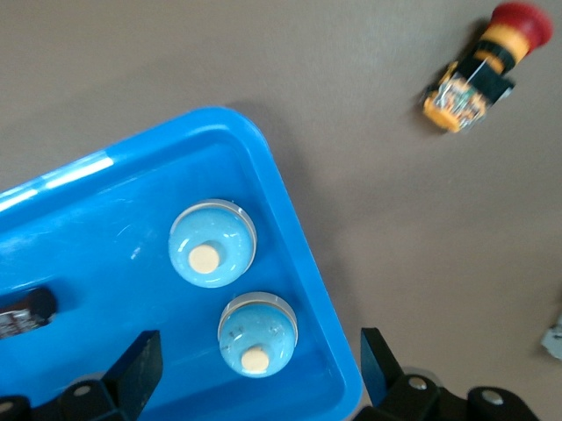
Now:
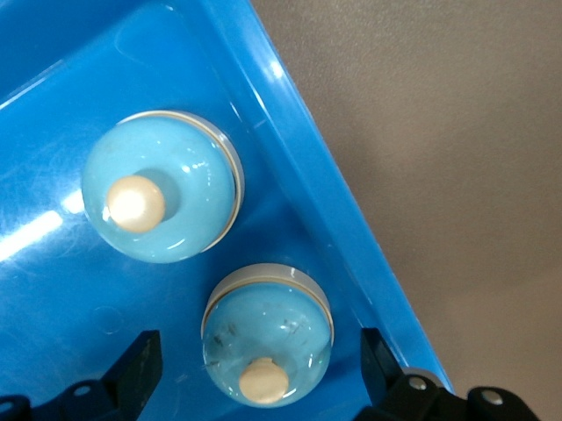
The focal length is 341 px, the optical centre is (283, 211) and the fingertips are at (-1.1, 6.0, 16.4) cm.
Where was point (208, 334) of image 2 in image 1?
[225, 330]
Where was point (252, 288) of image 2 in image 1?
[253, 306]
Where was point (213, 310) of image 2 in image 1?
[230, 316]
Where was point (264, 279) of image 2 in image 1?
[261, 302]
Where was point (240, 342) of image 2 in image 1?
[244, 337]
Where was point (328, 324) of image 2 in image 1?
[295, 332]
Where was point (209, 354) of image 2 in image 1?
[224, 342]
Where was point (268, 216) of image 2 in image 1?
[267, 264]
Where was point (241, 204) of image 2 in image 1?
[254, 257]
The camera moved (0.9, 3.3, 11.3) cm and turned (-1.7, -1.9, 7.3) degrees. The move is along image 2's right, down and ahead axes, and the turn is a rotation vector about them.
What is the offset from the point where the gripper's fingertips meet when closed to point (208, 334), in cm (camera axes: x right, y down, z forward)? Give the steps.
In image 1: (225, 330)
Lens distortion: small
Corrected for the turn = (225, 330) rotated by (1.7, 1.9, -7.3) degrees = (252, 324)
Parallax in x = 252 − 208 = 44 px
Pixels from centre = 252 − 283 = -31 px
Depth = (focal length × move right − pixels from centre × move ahead) / parallax = (341 × 0.9 − (-31) × 11.3) / 44 = (306.9 − (-350.3)) / 44 = 657.2 / 44 = 14.9 cm
Right of the camera = (x − centre x) × depth / focal length = (208 − 283) × 14.9 / 341 = -3.3 cm
Down from the camera = (y − centre y) × depth / focal length = (334 − 211) × 14.9 / 341 = 5.4 cm
Offset = (right, down, depth) − fingertips = (-3.3, 5.4, 14.9) − (-1.1, 6.0, 16.4) = (-2.2, -0.6, -1.5) cm
Would the fingertips close on that exact spot? maybe
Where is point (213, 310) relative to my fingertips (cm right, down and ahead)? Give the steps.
In image 1: (230, 316)
Lens distortion: small
Corrected for the turn = (230, 316) rotated by (1.7, 1.9, -7.3) degrees = (255, 310)
Parallax in x = 255 − 213 = 42 px
Pixels from centre = 255 − 283 = -28 px
Depth = (focal length × move right − pixels from centre × move ahead) / parallax = (341 × 0.9 − (-28) × 11.3) / 42 = (306.9 − (-316.4)) / 42 = 623.3 / 42 = 14.8 cm
Right of the camera = (x − centre x) × depth / focal length = (213 − 283) × 14.8 / 341 = -3.0 cm
Down from the camera = (y − centre y) × depth / focal length = (310 − 211) × 14.8 / 341 = 4.3 cm
Offset = (right, down, depth) − fingertips = (-3.0, 4.3, 14.8) − (-1.1, 6.0, 16.4) = (-1.9, -1.7, -1.6) cm
Would the fingertips close on that exact spot? no
